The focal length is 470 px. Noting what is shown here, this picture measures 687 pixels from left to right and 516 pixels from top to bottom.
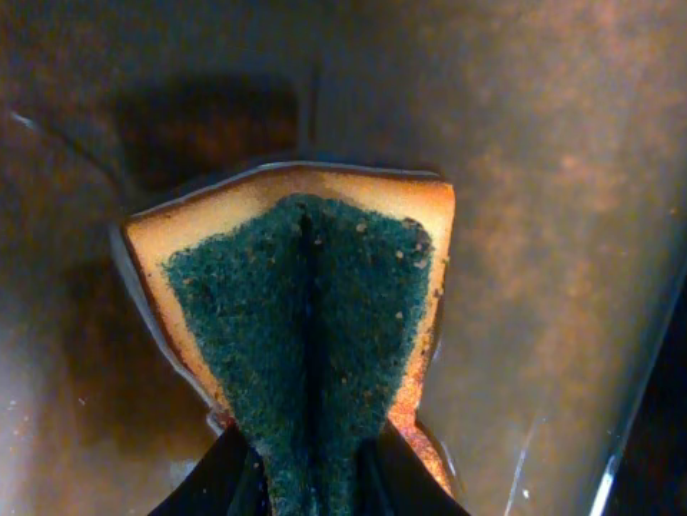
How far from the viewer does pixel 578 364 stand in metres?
0.120

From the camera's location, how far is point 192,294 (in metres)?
0.073

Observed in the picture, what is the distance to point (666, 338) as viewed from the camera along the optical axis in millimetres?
123

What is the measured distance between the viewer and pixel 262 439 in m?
0.074

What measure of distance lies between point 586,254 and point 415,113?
0.178ft

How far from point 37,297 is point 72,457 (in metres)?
0.035

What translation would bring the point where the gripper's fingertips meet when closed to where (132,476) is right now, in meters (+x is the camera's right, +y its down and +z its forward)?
(-0.038, 0.013, 0.001)

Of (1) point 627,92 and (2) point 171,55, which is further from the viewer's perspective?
(1) point 627,92

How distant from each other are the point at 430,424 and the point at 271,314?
0.192 ft

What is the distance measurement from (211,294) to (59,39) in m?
0.049

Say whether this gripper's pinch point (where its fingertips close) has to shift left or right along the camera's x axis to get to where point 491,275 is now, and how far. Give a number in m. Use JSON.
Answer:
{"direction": "right", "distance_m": 0.041}

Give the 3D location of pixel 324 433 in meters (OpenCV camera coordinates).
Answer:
(-0.003, 0.030, 0.078)

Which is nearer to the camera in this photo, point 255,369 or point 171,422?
point 255,369

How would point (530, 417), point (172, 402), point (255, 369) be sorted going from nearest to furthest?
point (255, 369) → point (172, 402) → point (530, 417)

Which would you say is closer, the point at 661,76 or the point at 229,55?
the point at 229,55

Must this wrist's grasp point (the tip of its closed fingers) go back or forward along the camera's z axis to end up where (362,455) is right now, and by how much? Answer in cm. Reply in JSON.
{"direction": "back", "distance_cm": 2.2}

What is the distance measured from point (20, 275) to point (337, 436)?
0.208 feet

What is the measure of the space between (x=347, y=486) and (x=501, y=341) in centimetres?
5.4

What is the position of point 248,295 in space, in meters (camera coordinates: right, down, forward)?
(-0.015, 0.006, 0.074)

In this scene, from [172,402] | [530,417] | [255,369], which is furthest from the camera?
[530,417]

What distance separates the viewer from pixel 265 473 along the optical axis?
74 millimetres

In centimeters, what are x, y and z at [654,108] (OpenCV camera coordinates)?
(6.9, -3.3, 10.7)

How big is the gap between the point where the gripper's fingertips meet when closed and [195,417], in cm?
2.4

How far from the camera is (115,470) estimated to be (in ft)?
0.309

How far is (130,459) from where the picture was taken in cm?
9.5

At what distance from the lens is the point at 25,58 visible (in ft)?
0.238

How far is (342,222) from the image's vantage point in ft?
0.246
